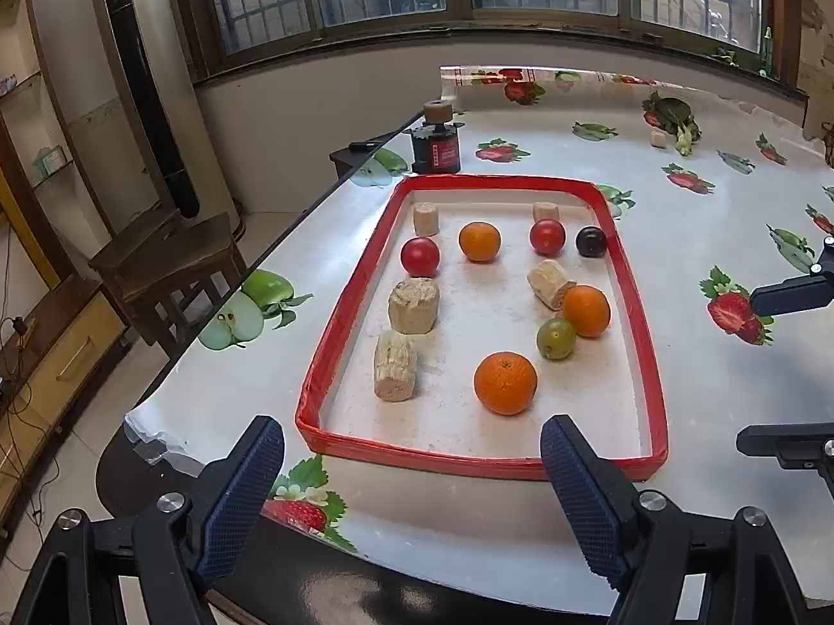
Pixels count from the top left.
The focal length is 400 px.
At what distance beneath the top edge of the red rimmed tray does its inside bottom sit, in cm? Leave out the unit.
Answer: 2.7
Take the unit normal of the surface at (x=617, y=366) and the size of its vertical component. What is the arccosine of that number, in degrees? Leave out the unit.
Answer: 2
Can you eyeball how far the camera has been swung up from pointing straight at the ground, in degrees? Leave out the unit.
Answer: 46
